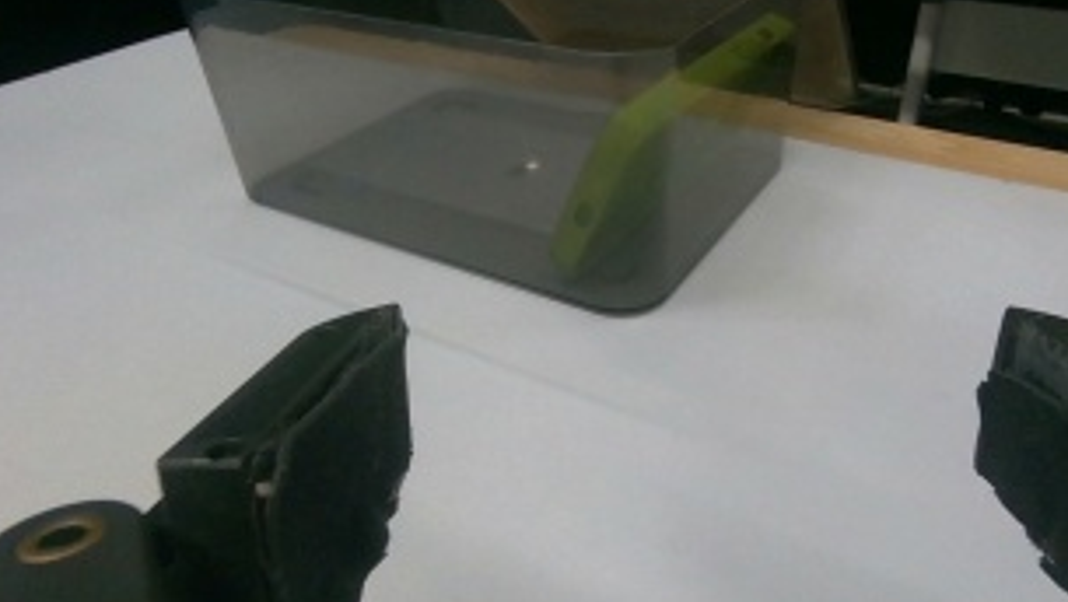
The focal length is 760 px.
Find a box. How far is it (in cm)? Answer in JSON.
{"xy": [498, 85], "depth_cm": 25.0}
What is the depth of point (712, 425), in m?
0.24
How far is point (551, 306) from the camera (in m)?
0.29
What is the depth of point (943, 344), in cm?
26.6
